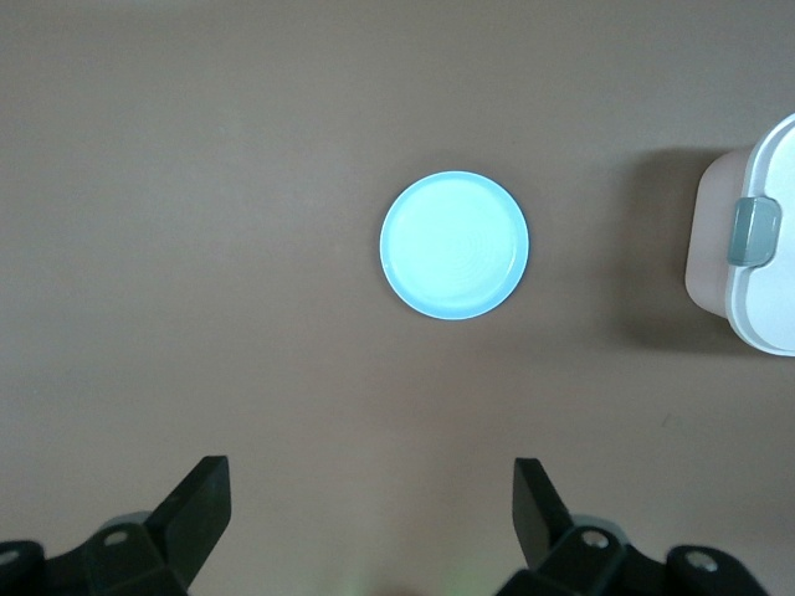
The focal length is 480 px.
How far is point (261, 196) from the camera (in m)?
0.621
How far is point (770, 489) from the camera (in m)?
0.657
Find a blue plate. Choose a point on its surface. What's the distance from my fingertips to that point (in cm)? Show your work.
Where the fingertips would meet: at (371, 485), depth ≈ 16.4 cm
Blue plate: at (454, 235), depth ≈ 61.1 cm
Forward = object depth − fingertip depth = 61.1 − 16.4 = 44.7 cm
Right of the fingertips ≈ 7.7 cm
Down from the fingertips ≈ -14.8 cm
Straight-line distance = √(forward² + right² + down²) = √(44.7² + 7.7² + (-14.8)²) = 47.7 cm
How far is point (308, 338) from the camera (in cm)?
65.0
